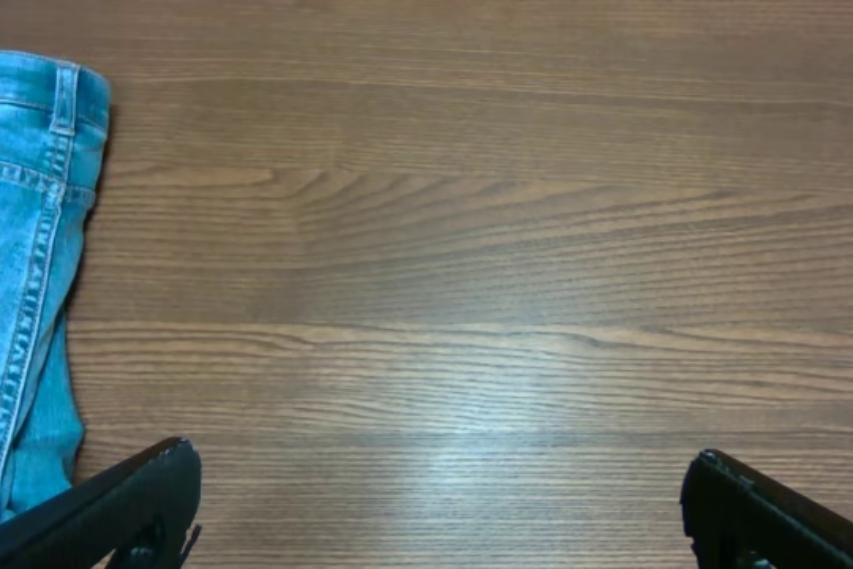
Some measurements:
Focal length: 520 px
Which direction, right or left, takes the gripper closer to the cloth near (x=21, y=101)?
[A] left [B] right

[A] left

After the gripper moves 50 cm in its pointing direction, are the fingertips short of the point level with the cloth near (x=21, y=101)?
[A] Yes [B] No

[B] No

